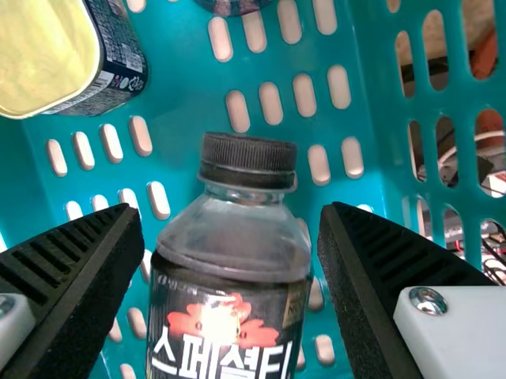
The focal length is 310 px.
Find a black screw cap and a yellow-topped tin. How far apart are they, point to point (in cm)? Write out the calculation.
Black screw cap: at (249, 163), depth ≈ 11.4 cm
Yellow-topped tin: at (47, 56), depth ≈ 11.7 cm
Difference in the image plane ≈ 8.7 cm
Depth difference = 11.7 - 11.4 = 0.3 cm
Total distance = √(difference in the image plane² + depth difference²) = √(8.7² + 0.3²) = 8.7 cm
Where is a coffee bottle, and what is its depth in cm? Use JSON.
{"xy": [229, 308], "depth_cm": 10.6}
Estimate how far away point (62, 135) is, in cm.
17.4
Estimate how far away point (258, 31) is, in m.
0.156
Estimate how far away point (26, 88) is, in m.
0.119
